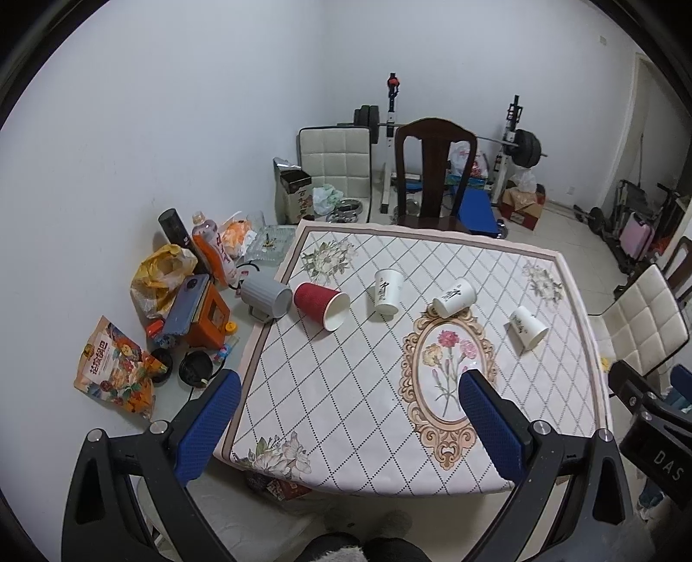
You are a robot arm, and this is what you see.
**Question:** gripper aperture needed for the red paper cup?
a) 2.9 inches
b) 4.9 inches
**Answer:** a) 2.9 inches

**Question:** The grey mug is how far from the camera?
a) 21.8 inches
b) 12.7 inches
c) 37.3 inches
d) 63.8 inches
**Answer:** a) 21.8 inches

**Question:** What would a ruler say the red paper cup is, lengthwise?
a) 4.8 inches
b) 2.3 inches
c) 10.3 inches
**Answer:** a) 4.8 inches

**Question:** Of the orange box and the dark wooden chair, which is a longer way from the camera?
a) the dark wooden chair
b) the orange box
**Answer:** a) the dark wooden chair

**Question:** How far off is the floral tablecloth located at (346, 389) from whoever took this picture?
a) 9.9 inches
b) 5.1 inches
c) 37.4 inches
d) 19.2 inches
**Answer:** d) 19.2 inches

